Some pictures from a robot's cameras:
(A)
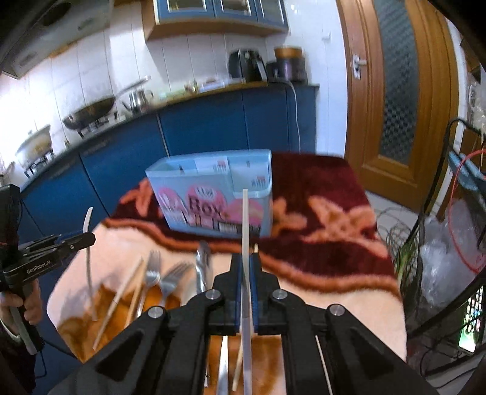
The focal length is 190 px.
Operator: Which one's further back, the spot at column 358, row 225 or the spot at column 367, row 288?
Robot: spot at column 358, row 225
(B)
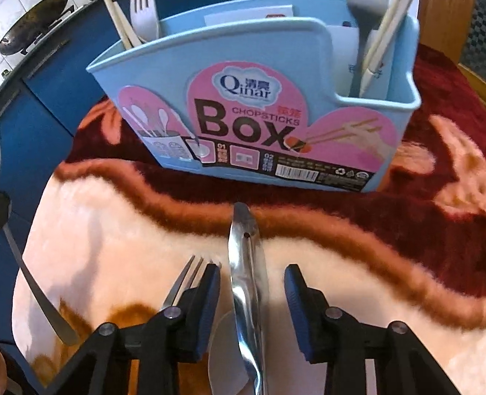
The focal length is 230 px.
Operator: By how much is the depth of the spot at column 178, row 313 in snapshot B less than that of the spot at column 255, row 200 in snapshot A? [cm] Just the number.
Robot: 16
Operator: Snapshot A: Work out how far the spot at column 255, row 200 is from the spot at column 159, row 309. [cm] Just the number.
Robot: 19
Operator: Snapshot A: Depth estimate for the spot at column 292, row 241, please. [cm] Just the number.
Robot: 26
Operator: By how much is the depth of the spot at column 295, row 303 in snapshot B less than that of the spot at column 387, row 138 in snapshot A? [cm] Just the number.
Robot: 84
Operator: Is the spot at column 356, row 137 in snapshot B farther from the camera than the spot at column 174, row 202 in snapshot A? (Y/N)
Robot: N
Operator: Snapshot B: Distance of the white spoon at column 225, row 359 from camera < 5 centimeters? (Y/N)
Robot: N
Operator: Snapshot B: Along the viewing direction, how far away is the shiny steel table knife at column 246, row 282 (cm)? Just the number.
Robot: 12
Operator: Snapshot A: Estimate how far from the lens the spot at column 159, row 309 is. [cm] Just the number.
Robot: 6
